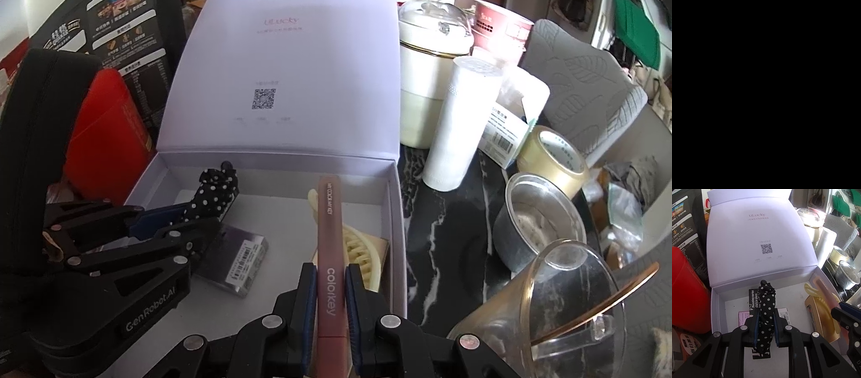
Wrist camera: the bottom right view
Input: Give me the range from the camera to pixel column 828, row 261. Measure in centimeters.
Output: 28.6 cm
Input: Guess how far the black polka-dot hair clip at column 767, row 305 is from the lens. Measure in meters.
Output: 0.110 m
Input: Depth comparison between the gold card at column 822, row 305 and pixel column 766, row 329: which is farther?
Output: the gold card at column 822, row 305
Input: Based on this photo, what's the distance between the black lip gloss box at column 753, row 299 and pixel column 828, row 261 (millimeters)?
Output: 324 mm
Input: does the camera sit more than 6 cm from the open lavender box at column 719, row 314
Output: yes
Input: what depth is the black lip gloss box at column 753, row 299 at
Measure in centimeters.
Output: 14.5 cm
